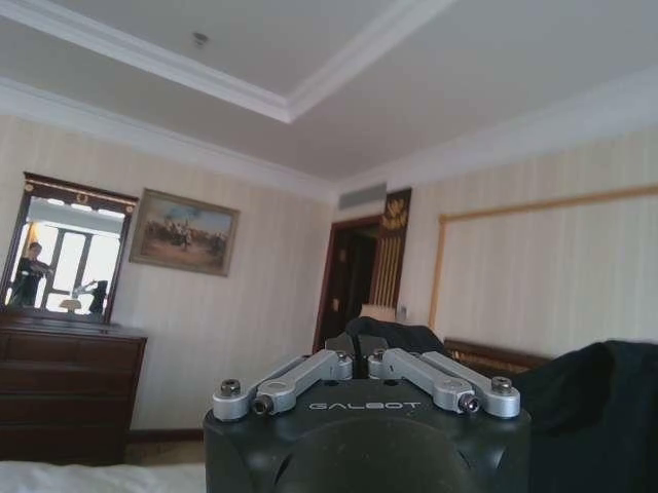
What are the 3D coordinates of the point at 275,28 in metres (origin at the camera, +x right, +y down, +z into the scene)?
(-0.284, -1.136, 2.036)

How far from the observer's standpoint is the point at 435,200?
289.9 cm

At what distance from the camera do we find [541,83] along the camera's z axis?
6.568 feet

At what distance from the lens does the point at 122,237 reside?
3157 mm

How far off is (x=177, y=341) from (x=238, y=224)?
1132 mm

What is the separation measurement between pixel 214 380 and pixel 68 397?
116.3cm

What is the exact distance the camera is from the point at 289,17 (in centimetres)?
194.1

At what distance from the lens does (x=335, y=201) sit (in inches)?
164.08

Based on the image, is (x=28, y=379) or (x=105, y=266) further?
(x=105, y=266)

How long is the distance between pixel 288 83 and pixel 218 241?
1.579m

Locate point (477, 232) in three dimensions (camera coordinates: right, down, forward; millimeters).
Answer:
(909, -123, 2511)

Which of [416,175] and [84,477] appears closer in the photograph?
[84,477]

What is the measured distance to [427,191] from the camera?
2.997 metres

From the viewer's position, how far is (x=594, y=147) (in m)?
1.992

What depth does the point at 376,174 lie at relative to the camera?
3573mm

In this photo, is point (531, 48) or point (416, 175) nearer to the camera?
point (531, 48)

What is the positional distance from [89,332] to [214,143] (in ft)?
5.870

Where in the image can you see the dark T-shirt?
[396, 333]
